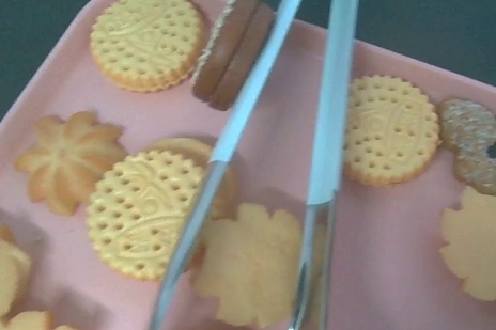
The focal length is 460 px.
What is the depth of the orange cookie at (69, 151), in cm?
17.8
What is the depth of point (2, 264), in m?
0.161
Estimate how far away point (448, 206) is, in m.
0.183
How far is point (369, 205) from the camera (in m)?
0.182
